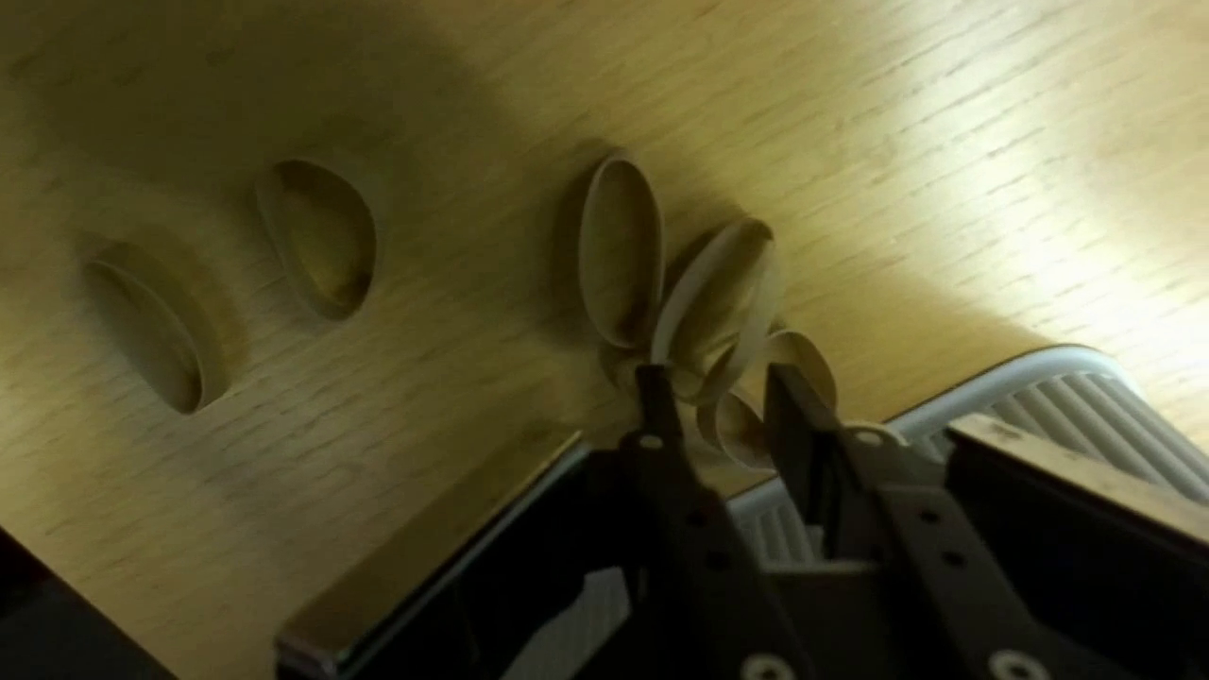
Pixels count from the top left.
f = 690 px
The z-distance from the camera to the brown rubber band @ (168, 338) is 8.8 inches.
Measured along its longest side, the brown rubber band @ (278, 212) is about 1.9 inches.
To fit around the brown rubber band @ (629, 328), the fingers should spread 1.0 inches.
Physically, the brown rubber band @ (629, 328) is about 2.3 inches in length.
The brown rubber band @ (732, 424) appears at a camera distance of 8.7 inches.
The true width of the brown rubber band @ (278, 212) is 1.2 inches.
